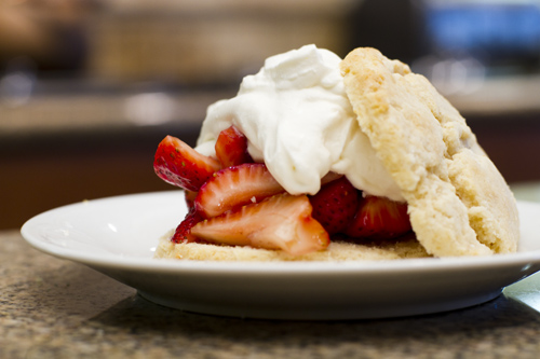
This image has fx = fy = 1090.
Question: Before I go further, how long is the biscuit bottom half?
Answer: I'd guess 3.2 inches.

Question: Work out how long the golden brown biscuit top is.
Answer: It's 2.9 inches long.

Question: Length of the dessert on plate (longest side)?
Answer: About 4.2 inches, I think.

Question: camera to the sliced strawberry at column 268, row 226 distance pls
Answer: Looks like 12.7 inches.

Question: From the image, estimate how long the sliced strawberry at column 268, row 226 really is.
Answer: It's 1.5 inches long.

